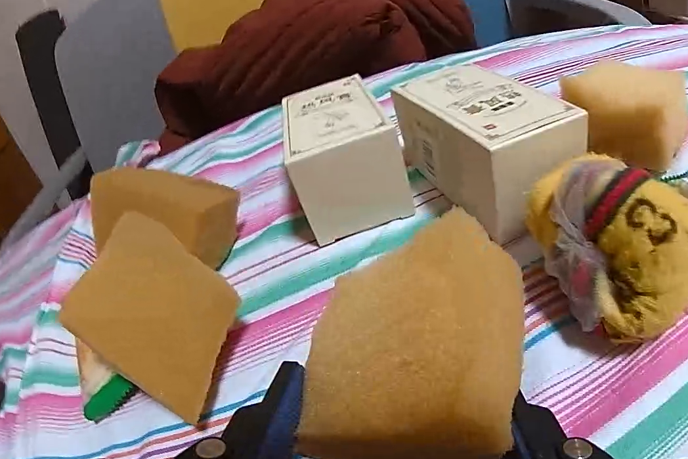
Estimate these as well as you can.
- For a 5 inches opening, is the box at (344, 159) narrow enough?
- Yes.
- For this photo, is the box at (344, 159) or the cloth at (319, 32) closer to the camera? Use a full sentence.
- Of the box at (344, 159) and the cloth at (319, 32), the one in front from the camera's view is the box.
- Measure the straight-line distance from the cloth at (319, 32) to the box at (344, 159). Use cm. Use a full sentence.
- Measured in 3D, the distance from the cloth at (319, 32) to the box at (344, 159) is 36.9 centimeters.
